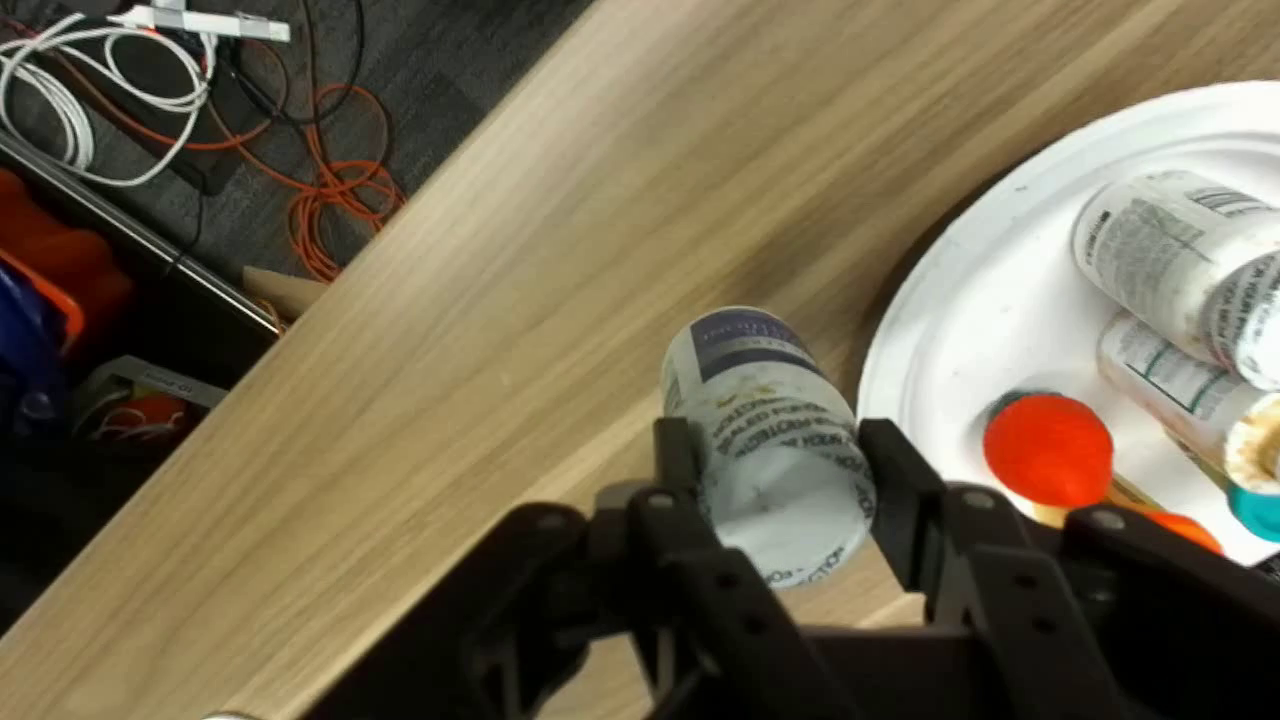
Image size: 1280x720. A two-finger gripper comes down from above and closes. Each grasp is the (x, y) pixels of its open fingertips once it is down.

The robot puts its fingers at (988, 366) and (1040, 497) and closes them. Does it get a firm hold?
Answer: Yes

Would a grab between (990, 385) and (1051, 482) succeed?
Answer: Yes

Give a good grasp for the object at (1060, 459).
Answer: [[976, 365], [1025, 508]]

